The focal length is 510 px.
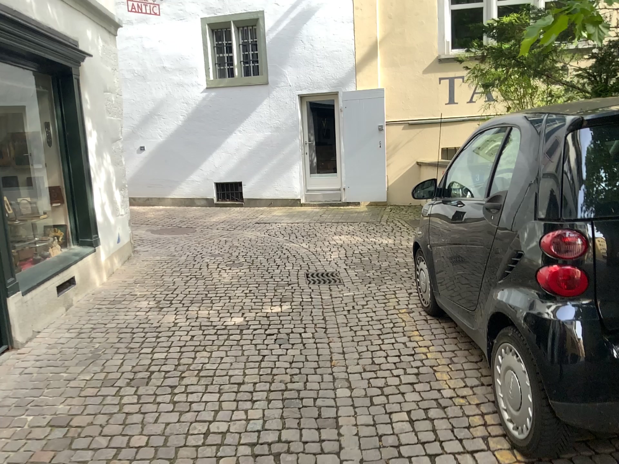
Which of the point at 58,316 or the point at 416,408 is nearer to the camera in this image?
the point at 416,408

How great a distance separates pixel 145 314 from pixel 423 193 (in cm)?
259

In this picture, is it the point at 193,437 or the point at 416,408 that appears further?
the point at 416,408

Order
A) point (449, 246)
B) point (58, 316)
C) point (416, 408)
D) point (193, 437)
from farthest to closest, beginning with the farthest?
1. point (58, 316)
2. point (449, 246)
3. point (416, 408)
4. point (193, 437)

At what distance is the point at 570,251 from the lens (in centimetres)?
199

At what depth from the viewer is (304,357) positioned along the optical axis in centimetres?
351

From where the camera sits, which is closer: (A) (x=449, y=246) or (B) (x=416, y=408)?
(B) (x=416, y=408)

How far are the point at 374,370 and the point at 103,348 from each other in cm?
194

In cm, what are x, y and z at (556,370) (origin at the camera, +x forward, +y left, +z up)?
(198, -97, -53)

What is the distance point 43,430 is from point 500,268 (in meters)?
2.48

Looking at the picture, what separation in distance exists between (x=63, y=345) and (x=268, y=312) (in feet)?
5.43

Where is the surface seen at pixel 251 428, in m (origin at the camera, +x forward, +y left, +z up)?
(2.66, 0.27, -1.01)

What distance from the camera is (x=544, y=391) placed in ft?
6.57

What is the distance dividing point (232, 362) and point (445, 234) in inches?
64.5

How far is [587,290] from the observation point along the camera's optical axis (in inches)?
77.4

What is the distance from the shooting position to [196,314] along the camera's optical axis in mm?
4480

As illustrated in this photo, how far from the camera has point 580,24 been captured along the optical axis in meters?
3.09

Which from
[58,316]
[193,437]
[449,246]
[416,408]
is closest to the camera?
[193,437]

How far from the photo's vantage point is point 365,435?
2.56 m

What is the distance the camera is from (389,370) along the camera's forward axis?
3270 millimetres

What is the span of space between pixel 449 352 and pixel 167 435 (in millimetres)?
1898

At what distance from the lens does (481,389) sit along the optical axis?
2932mm

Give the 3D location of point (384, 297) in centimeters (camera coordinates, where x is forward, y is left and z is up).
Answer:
(485, -76, -62)
